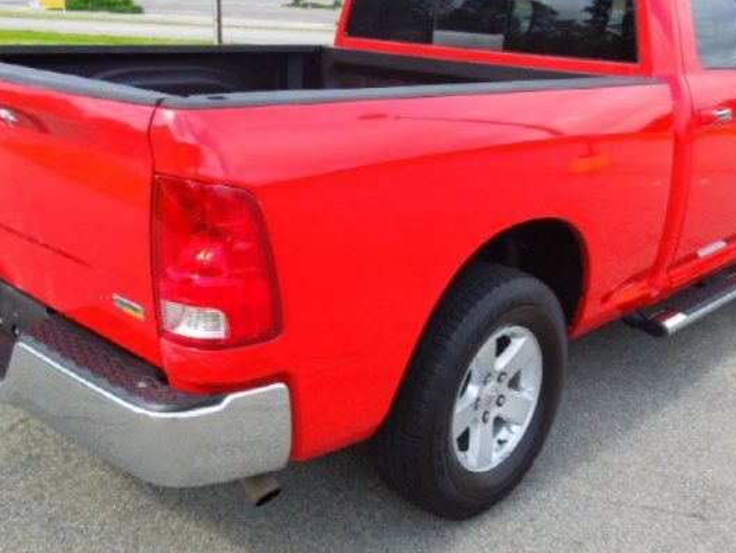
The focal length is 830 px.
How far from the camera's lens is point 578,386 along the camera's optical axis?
378cm

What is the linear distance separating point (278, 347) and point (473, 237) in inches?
29.3

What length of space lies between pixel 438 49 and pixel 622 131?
1.36 meters

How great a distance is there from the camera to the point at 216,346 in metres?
1.97

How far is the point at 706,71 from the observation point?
11.4 ft

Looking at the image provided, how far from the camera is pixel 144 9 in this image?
4489 cm

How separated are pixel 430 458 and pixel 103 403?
0.99 m

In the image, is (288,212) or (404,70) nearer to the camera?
(288,212)

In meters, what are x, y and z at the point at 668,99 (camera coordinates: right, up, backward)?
(1.18, 0.69, -3.20)

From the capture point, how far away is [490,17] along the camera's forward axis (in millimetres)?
3841

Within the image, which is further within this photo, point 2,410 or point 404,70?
point 404,70

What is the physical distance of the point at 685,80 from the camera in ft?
10.9

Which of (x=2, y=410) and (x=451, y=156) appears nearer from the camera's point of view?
(x=451, y=156)

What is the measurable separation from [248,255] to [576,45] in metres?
2.21

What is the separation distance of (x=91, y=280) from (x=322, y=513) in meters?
1.15

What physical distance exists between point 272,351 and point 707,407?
2.38 meters

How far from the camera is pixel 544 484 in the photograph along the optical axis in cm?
305

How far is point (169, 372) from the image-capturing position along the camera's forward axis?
2.05 m

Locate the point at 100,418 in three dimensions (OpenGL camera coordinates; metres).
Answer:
(-0.67, -0.35, -2.11)

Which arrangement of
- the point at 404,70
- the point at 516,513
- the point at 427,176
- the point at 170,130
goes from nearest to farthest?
the point at 170,130 < the point at 427,176 < the point at 516,513 < the point at 404,70

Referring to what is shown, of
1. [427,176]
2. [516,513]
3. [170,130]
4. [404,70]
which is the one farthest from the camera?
[404,70]

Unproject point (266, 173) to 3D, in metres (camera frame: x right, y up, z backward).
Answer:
(-0.23, 0.24, -1.90)

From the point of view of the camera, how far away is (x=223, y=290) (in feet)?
6.32
